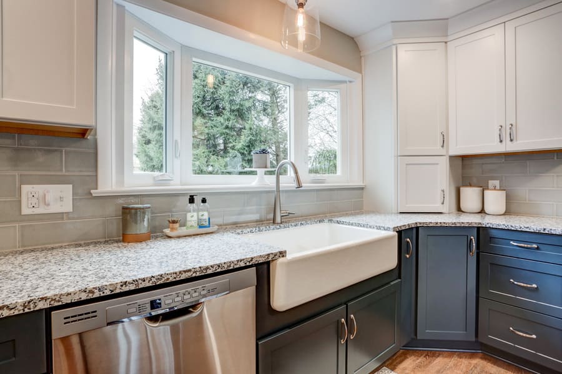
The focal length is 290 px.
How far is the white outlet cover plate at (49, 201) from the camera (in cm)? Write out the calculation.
Opposite edges: (20, 200), (72, 199)
Real span ~ 21.8 cm
Span in pixels = sqrt((72 - 20)**2 + (200 - 199)**2) = 52 px
Depth = focal length * real span / span in pixels = 290 * 21.8 / 52 = 121.6 cm
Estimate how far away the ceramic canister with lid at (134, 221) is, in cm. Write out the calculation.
Opposite edges: (136, 204), (136, 242)
Real span ~ 17.1 cm
Span in pixels = 242 - 204 = 38 px
Depth = focal length * real span / span in pixels = 290 * 17.1 / 38 = 130.5 cm
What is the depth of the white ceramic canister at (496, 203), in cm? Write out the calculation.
Opposite edges: (494, 189), (494, 215)
Real span ~ 19.7 cm
Span in pixels = 215 - 189 = 26 px
Depth = focal length * real span / span in pixels = 290 * 19.7 / 26 = 219.7 cm
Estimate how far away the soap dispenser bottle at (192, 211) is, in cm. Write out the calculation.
Opposite edges: (191, 194), (191, 229)
Real span ~ 17.9 cm
Span in pixels = 229 - 194 = 35 px
Depth = focal length * real span / span in pixels = 290 * 17.9 / 35 = 148.3 cm
